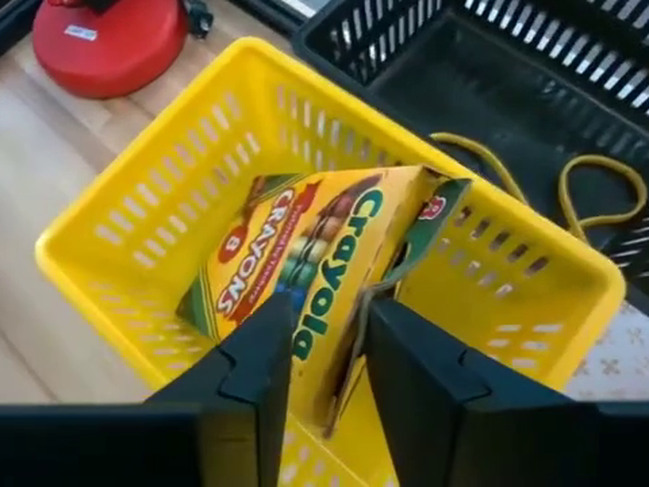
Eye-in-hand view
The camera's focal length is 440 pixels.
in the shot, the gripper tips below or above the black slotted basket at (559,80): below
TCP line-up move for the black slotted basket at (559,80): 11.3cm to the right, 5.6cm up
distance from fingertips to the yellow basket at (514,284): 8.6cm
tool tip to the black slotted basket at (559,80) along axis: 12.4cm
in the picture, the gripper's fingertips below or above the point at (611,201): below
